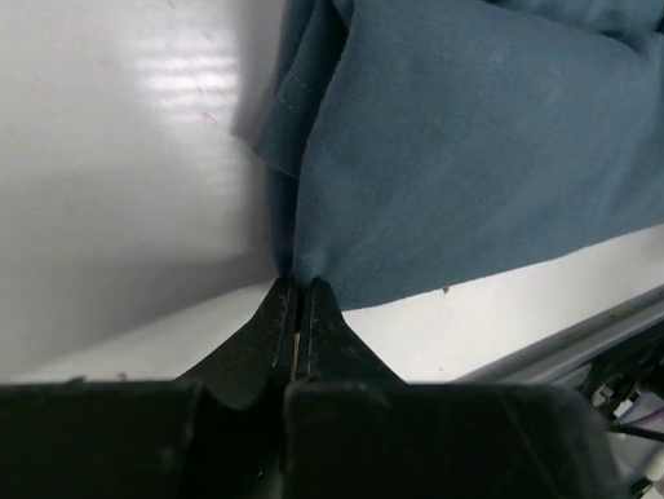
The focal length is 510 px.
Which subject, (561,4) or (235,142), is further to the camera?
(561,4)

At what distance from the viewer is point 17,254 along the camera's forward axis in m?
0.112

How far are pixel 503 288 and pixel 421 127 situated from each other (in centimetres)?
13.4

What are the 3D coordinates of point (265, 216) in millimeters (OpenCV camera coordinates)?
(-19, -9, 143)

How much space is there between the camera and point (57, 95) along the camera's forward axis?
0.099 metres

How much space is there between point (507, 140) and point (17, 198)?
125mm

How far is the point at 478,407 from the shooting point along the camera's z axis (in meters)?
0.033

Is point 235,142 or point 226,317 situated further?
point 226,317

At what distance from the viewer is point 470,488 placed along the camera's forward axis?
0.030m

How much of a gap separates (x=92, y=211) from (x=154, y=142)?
22 mm

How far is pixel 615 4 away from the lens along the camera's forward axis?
0.526 feet

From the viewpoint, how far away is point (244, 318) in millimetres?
160

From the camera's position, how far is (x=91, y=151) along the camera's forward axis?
0.355 feet

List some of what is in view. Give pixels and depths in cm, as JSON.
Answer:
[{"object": "blue cloth", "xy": [476, 136], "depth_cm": 13.8}]

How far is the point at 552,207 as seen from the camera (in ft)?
0.604

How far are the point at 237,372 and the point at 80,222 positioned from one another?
0.061m

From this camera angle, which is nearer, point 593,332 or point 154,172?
point 154,172

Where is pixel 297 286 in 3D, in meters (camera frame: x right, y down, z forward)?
(-0.009, 0.010, 0.134)
